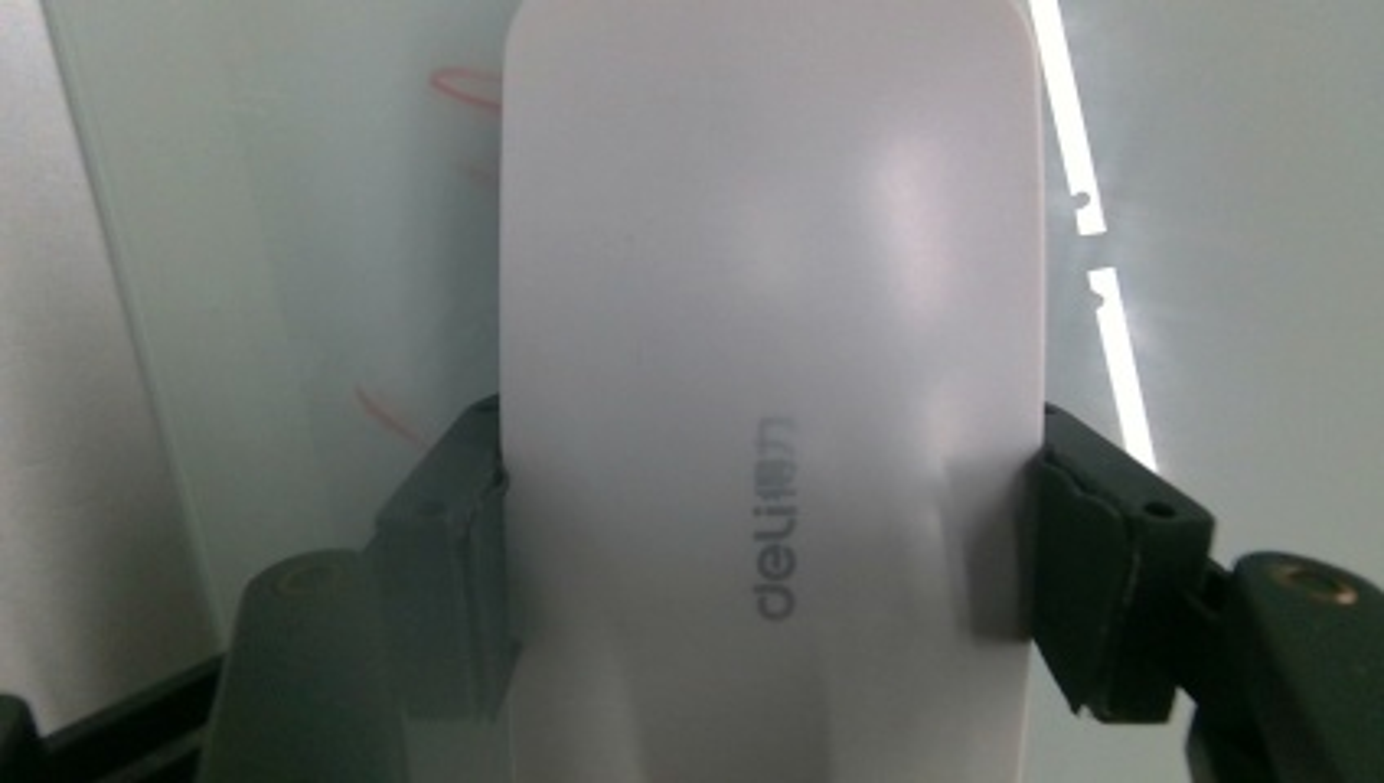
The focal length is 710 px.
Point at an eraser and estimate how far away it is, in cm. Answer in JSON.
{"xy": [768, 327], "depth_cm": 7.1}
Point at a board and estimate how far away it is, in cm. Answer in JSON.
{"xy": [295, 210], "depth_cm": 10.6}
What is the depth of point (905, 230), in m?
0.07
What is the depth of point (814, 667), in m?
0.07
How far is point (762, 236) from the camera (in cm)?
7.0
